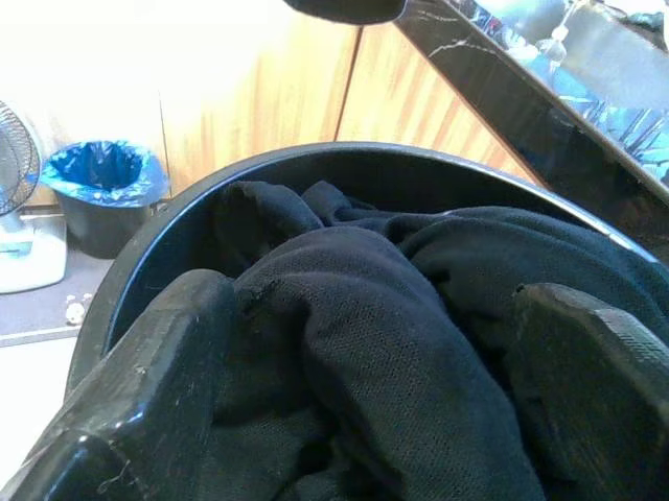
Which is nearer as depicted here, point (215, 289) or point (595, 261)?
point (215, 289)

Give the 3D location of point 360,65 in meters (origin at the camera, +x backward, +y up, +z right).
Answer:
(-1.147, 0.503, 0.064)

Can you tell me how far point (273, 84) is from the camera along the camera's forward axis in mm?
1163

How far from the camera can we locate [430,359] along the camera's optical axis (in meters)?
0.094

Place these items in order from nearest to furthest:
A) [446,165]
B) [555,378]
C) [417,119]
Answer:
1. [555,378]
2. [446,165]
3. [417,119]

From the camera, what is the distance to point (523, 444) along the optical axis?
9.4cm

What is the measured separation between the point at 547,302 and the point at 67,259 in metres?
1.036

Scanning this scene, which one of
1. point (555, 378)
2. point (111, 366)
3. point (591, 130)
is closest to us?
point (111, 366)

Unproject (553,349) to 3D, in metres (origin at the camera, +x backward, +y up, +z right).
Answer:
(-0.087, -0.020, 0.045)

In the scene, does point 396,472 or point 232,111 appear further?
point 232,111

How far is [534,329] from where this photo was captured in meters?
0.094

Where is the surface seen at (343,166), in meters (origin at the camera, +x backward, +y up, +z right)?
(-0.260, 0.051, 0.004)

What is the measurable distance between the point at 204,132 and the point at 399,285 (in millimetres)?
1214

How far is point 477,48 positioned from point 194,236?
27.89 inches

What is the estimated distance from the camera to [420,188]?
0.275m

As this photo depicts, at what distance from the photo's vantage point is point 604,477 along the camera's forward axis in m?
0.071

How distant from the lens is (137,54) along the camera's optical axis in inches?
39.19

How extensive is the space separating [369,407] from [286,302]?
0.107 ft

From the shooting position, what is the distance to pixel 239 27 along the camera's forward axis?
40.40 inches

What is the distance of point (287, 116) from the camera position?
4.105ft

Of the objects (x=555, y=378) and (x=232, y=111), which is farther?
(x=232, y=111)

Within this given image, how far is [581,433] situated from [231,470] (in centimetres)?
8.0

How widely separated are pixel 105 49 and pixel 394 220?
105.1 centimetres
